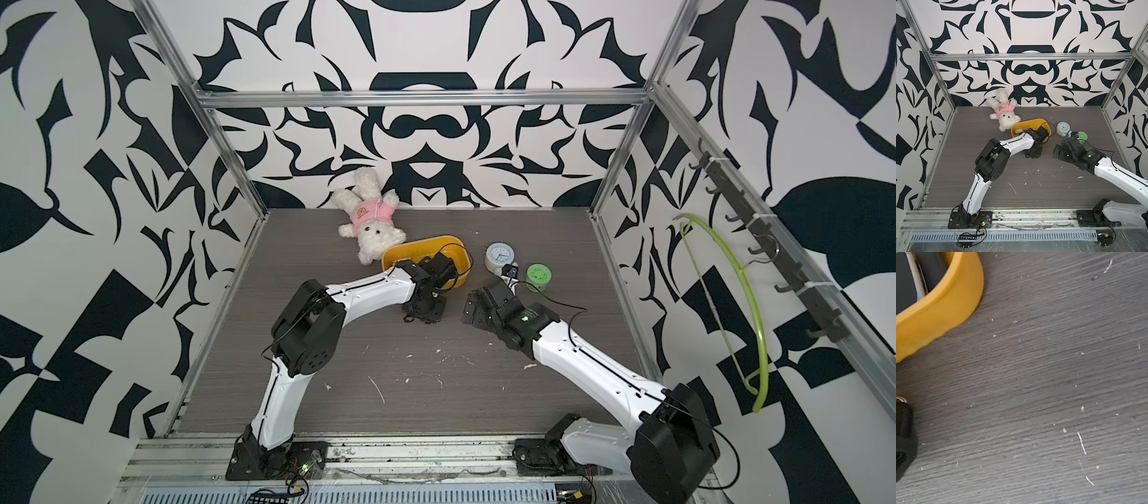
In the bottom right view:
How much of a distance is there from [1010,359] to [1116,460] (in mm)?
115

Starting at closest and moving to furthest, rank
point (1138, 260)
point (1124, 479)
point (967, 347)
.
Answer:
point (1124, 479), point (1138, 260), point (967, 347)

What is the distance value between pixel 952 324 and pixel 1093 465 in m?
0.160

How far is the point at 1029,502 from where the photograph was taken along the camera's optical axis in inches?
8.78

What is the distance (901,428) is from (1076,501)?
0.154 m

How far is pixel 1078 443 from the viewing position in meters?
0.218

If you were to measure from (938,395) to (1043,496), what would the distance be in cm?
12.4

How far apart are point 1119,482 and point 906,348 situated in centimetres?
19.9

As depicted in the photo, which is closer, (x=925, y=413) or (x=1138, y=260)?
(x=1138, y=260)

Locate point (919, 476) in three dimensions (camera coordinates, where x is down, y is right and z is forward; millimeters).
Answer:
(81, -89, 258)

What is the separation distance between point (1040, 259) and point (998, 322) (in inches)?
2.51

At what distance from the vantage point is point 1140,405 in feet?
0.683

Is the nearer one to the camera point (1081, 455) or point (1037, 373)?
point (1081, 455)

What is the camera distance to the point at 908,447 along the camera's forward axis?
0.772 ft

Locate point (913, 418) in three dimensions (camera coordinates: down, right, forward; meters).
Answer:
(0.035, -0.097, 0.269)

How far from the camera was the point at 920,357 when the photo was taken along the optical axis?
0.279 m

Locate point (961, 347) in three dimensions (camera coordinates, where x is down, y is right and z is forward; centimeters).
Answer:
(-2.6, -5.4, 26.6)

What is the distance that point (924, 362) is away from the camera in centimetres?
27.7

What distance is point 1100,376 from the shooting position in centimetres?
22.1

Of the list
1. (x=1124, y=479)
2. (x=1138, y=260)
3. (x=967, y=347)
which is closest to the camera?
(x=1124, y=479)

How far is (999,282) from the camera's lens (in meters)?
0.265

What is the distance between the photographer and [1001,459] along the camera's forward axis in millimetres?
236

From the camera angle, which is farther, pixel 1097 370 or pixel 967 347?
pixel 967 347
